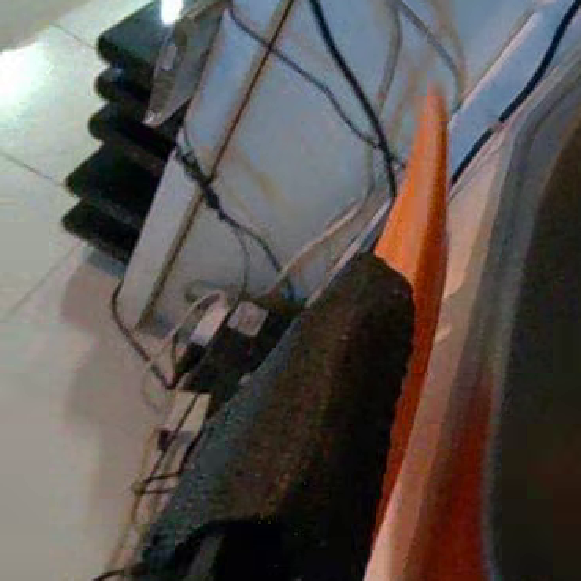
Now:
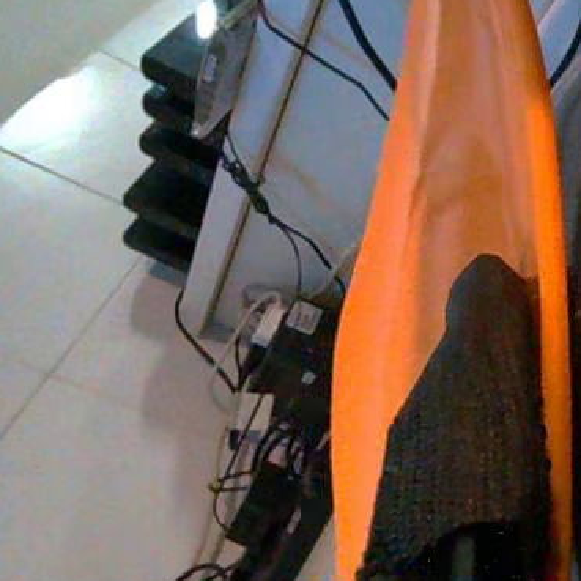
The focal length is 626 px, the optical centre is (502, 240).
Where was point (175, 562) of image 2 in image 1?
[87, 567]
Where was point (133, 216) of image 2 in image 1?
[74, 200]
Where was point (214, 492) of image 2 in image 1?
[137, 494]
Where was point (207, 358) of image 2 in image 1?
[141, 353]
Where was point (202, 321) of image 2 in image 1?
[139, 316]
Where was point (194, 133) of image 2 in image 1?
[147, 120]
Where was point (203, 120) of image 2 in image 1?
[158, 108]
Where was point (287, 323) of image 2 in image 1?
[229, 323]
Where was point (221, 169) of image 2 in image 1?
[173, 160]
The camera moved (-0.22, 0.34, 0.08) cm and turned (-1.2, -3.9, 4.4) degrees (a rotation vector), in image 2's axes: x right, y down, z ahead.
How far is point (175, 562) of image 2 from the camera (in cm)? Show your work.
In image 1: (87, 567)
Lens distortion: small
Without the rotation = (87, 567) rotated by (1.2, 3.9, -4.4) degrees = (174, 566)
Disparity in y = 566 - 562 = 4 px, too small to triangulate
Depth ≈ 73.4 cm
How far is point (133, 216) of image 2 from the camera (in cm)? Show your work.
In image 1: (74, 200)
Lens distortion: small
Without the rotation = (74, 200) rotated by (1.2, 3.9, -4.4) degrees = (131, 219)
Disparity in y = 219 - 216 = 3 px, too small to triangulate
Depth ≈ 94.1 cm
